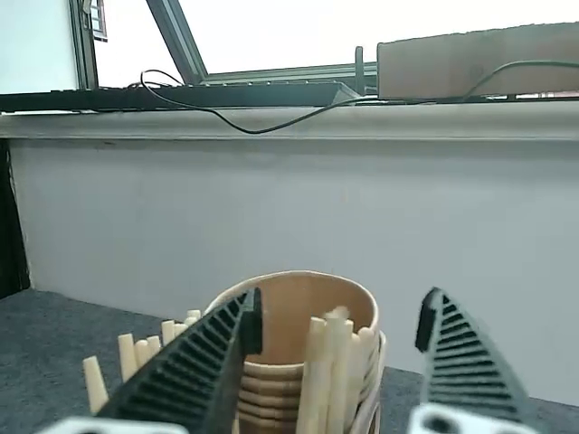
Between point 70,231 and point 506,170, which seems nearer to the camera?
point 506,170

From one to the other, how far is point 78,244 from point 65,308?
0.109 meters

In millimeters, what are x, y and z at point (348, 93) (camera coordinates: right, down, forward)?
(47, -123, 405)

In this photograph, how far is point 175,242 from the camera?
1.878 feet

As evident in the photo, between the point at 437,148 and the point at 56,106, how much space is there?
1.693 ft

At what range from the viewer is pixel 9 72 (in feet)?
2.057

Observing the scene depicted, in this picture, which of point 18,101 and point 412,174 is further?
point 18,101

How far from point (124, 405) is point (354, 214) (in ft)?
1.245

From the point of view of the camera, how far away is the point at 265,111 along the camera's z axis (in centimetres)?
44.0

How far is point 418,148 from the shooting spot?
394 millimetres

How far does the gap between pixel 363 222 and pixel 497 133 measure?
0.157 meters

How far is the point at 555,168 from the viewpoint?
34.6 centimetres

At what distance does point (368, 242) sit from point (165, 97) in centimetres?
29.9

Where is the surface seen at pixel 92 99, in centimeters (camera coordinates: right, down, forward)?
(-27.8, -15.9, 54.8)

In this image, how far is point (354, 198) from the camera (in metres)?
0.440

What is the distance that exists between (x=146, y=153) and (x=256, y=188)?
6.98 inches

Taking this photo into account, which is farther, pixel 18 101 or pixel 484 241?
pixel 18 101

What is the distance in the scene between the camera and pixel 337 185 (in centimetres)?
44.5

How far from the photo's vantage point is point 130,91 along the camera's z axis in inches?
20.46

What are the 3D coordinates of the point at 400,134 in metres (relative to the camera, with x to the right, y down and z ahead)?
(0.094, -0.079, 0.386)

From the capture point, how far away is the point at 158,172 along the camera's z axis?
556 mm
